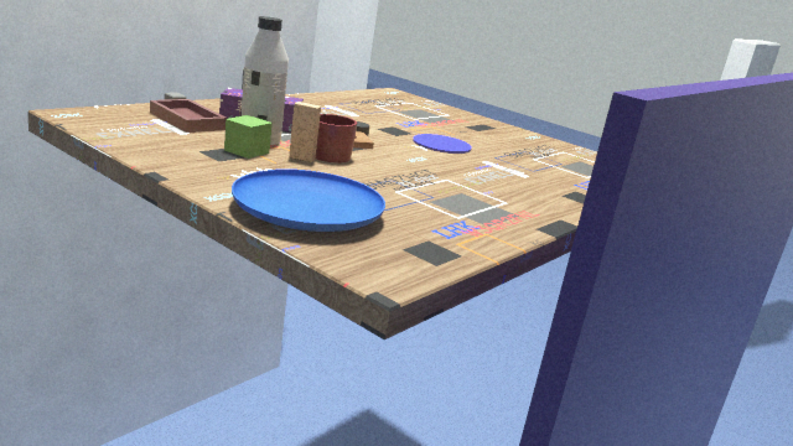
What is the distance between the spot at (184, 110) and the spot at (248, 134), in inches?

8.0

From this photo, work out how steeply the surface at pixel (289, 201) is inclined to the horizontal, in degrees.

0

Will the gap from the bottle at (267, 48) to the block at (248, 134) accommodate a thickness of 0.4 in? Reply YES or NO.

YES

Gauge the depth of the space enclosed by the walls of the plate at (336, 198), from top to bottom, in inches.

0.7

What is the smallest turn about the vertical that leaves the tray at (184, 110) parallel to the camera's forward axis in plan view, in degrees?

47

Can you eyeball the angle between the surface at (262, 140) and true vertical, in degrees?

0

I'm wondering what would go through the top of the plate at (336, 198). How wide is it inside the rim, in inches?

6.1

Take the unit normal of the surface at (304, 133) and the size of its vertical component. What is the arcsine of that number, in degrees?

0

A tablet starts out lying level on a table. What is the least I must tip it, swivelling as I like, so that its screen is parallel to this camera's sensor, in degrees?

69

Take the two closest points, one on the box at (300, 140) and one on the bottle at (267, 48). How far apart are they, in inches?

1.9

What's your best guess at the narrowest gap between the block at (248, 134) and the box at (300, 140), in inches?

1.1

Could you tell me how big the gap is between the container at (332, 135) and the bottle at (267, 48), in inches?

1.8

